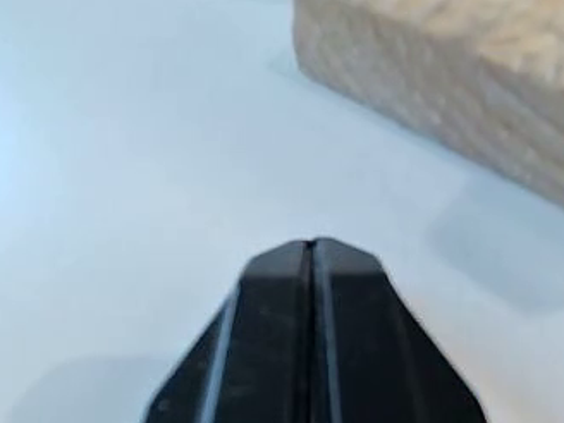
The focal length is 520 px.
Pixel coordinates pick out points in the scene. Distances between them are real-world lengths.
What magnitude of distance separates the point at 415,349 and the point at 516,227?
0.044 metres

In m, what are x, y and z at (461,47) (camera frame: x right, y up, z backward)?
(0.032, 0.029, -0.094)

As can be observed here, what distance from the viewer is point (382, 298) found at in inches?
3.09

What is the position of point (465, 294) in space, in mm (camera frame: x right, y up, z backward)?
(33, -15, -93)

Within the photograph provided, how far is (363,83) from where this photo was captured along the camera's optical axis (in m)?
0.121

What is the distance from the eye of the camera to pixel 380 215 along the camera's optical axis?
10.6cm

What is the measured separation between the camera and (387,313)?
0.074 m

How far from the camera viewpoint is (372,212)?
0.106m

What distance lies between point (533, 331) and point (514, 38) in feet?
0.165

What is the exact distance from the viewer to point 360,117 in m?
0.122

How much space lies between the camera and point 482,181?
0.350 feet

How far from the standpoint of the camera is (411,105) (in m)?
0.114

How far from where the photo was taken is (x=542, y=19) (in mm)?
91

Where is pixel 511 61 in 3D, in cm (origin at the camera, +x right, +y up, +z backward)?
(3.9, 2.5, -8.9)

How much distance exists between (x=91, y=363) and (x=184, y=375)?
0.039 metres

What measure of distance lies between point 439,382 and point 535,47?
0.059m
